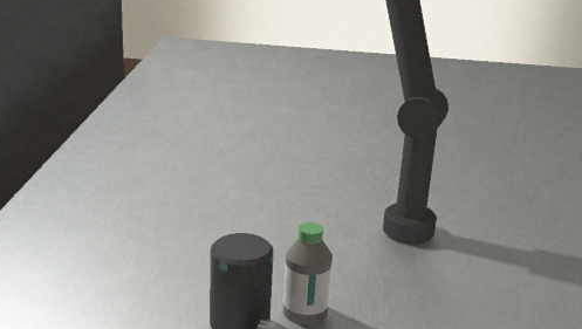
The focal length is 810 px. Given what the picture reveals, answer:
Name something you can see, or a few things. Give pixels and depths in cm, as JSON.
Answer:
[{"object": "bottle", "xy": [307, 276], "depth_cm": 97.5}]

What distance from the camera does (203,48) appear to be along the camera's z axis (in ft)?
7.063

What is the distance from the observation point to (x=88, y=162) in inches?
56.24

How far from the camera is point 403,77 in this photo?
1142mm

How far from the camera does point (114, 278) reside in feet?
3.545

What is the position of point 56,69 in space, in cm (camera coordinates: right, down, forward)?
(-50.7, -20.5, 177.2)

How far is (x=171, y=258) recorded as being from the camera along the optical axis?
1.137 metres

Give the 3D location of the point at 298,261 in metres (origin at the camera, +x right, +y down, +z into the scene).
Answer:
(0.009, 0.117, 0.974)

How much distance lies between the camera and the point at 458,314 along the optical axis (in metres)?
1.041

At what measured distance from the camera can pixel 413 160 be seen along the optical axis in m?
1.174

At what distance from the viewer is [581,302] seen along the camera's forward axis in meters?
1.083
